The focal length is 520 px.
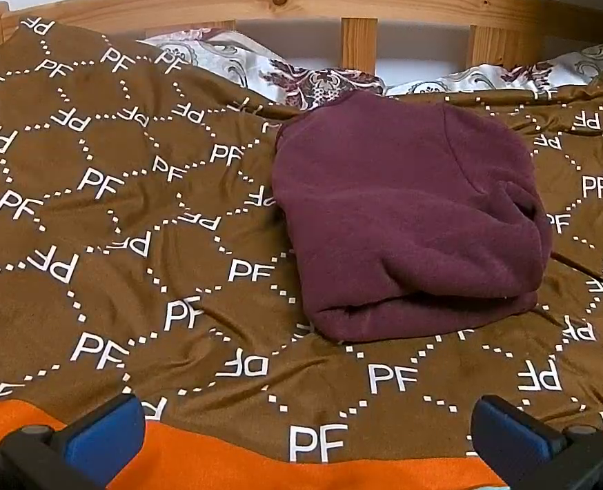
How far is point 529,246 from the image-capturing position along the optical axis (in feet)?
1.055

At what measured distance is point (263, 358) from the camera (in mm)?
306

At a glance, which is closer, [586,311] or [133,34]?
[586,311]

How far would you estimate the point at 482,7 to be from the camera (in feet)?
2.074

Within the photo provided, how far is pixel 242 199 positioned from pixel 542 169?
0.302 meters

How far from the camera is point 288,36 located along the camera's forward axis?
25.75 inches

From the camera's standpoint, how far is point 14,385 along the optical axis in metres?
0.244

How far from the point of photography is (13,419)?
0.709ft

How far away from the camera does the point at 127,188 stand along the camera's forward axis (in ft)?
1.329

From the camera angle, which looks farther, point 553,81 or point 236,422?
point 553,81

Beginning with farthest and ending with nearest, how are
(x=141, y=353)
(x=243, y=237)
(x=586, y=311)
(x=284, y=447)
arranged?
(x=243, y=237) → (x=586, y=311) → (x=141, y=353) → (x=284, y=447)

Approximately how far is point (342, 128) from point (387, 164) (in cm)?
5.5

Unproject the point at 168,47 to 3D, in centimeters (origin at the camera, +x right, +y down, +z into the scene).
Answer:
(-15.9, -23.8, 57.0)

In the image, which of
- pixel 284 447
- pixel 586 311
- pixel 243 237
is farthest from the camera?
pixel 243 237

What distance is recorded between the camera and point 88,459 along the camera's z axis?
100 millimetres

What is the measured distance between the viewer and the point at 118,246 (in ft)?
1.187

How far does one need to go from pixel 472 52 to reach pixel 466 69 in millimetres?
30

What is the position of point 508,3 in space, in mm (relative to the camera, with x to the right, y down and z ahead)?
(292, -348, 629)

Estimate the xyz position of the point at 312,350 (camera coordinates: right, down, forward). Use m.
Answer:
(0.007, 0.066, 0.319)

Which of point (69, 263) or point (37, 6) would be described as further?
point (37, 6)

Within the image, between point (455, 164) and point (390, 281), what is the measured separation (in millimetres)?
163

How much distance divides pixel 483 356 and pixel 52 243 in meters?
0.303

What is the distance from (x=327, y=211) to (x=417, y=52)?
1.513ft
